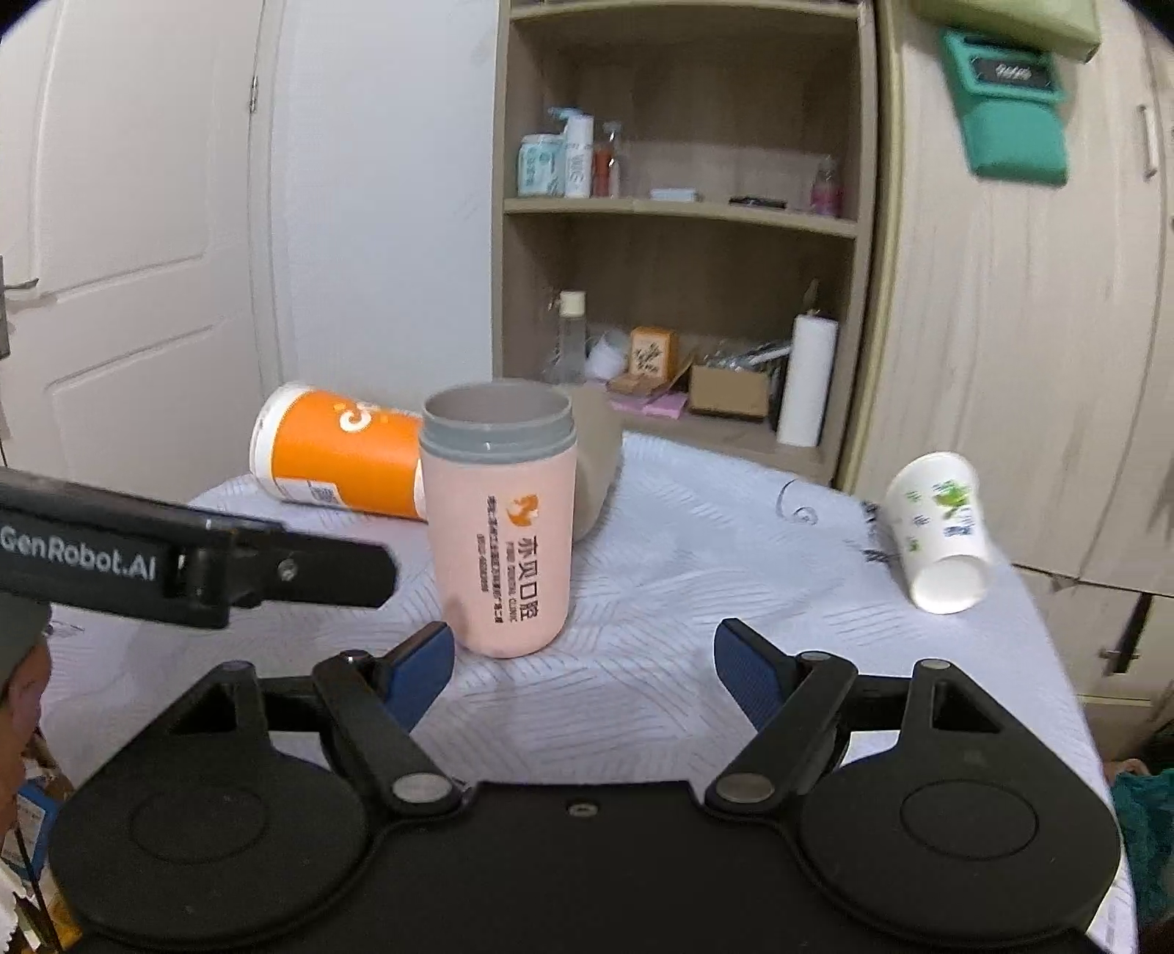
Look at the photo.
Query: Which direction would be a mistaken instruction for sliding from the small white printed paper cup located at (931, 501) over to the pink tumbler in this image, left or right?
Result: Right.
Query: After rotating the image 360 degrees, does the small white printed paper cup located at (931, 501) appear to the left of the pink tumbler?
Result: No.
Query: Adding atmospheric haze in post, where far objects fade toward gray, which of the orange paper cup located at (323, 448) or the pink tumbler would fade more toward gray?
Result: The orange paper cup.
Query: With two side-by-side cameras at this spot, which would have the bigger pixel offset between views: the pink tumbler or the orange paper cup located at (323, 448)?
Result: The pink tumbler.
